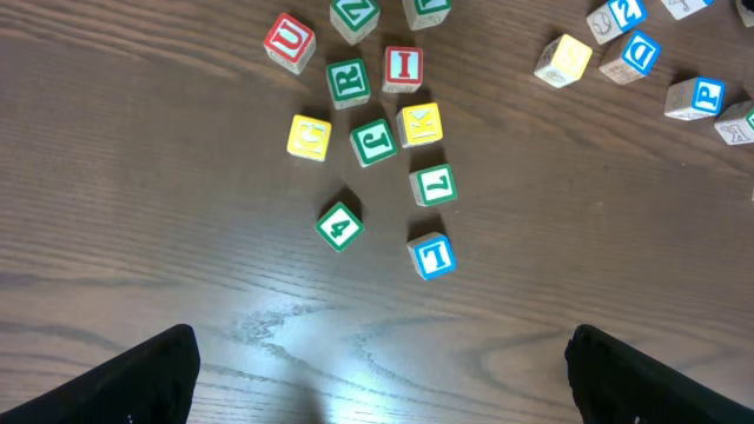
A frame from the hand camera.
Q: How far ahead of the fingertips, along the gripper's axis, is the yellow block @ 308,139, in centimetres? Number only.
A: 22.8
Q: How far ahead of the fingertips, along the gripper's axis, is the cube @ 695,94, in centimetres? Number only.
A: 28.4
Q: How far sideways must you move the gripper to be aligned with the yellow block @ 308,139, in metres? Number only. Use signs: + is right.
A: -0.057
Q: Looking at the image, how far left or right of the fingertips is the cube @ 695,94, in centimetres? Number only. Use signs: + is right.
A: +28.5
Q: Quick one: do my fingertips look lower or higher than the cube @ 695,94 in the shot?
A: lower
